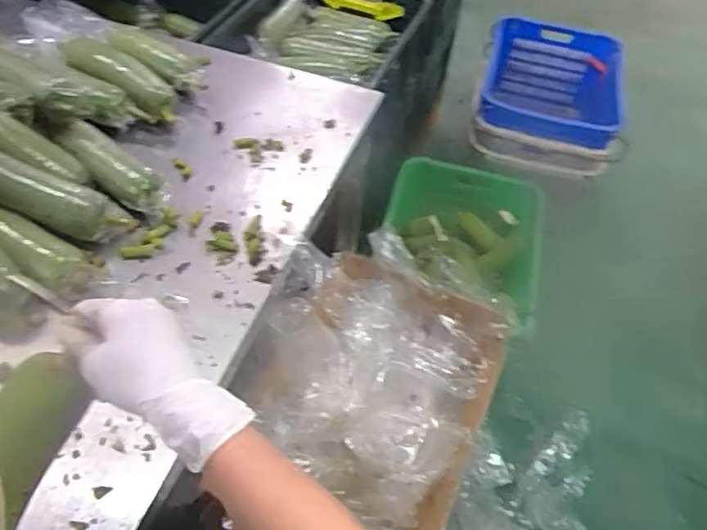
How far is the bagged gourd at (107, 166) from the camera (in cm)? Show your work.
Opposite edges: (58, 130), (158, 204)
True size ≈ 17.6 cm
Size in pixels = √((158 − 58)² + (204 − 130)²) = 124 px
Focal length ≈ 620 px
Distance = focal length × true size ÷ size in pixels = 620 × 17.6 ÷ 124 = 88.0 cm
